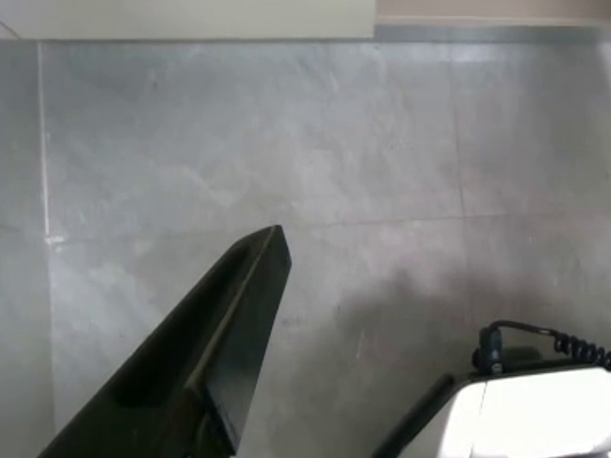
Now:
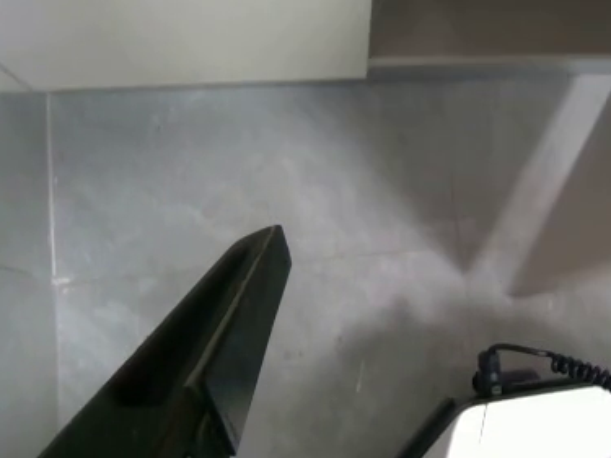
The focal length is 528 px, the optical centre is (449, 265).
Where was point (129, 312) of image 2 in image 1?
[125, 273]
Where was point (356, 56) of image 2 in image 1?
[363, 17]
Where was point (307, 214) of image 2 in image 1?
[308, 179]
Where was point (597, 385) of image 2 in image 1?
[600, 367]
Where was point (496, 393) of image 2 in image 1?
[496, 371]
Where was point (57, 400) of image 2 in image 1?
[52, 362]
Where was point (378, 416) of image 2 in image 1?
[376, 387]
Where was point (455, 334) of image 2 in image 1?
[456, 307]
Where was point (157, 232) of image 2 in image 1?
[153, 193]
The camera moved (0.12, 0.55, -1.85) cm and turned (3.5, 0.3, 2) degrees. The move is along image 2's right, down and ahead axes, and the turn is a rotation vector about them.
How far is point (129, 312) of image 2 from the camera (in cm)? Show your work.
Match in image 1: (125, 273)
Lens distortion: small
Corrected for the turn = (125, 273) rotated by (-3.5, -0.3, -2) degrees = (121, 317)
Parallax in x = 121 - 129 = -8 px, too small to triangulate
Depth: about 70.6 cm
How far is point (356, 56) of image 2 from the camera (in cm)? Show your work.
Match in image 1: (363, 17)
Lens distortion: small
Corrected for the turn = (363, 17) rotated by (-3.5, -0.3, -2) degrees = (355, 58)
Parallax in y = 58 - 56 = 2 px, too small to triangulate
Depth: about 61.5 cm
